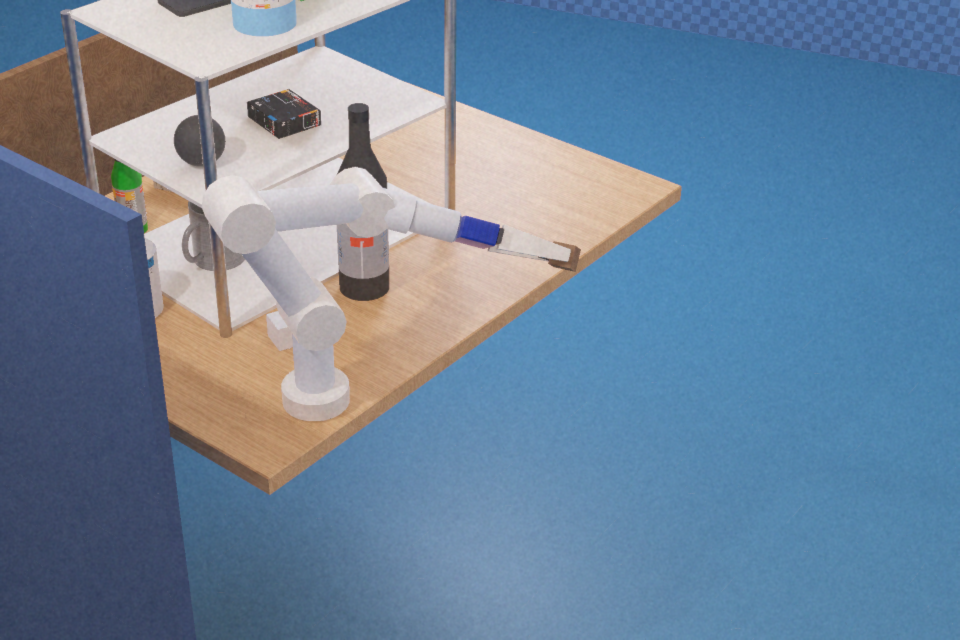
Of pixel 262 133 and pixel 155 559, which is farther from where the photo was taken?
pixel 262 133

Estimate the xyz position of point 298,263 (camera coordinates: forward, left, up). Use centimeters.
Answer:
(196.1, 23.0, 7.1)

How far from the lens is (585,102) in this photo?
449.2 cm

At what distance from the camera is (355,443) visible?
10.490 ft

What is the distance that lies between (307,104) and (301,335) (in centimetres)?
48.5

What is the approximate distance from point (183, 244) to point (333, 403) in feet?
1.355

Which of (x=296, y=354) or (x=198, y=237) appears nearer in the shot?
(x=296, y=354)

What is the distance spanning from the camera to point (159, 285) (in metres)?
2.250

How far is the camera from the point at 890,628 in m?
2.787

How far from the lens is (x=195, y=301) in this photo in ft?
7.525

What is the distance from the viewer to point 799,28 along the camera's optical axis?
4.769 meters

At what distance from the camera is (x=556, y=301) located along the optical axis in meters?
3.639

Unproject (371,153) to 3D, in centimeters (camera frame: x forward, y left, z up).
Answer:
(220.5, 15.4, 23.7)

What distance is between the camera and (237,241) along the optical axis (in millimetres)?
1868

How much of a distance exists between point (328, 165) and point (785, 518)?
1.141m

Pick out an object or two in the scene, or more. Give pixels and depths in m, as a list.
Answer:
- block (279, 331): 2.184 m
- ball (191, 140): 2.172 m

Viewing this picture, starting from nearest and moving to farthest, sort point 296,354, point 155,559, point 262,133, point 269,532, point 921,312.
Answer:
point 155,559, point 296,354, point 262,133, point 269,532, point 921,312

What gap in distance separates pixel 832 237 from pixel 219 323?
6.908ft
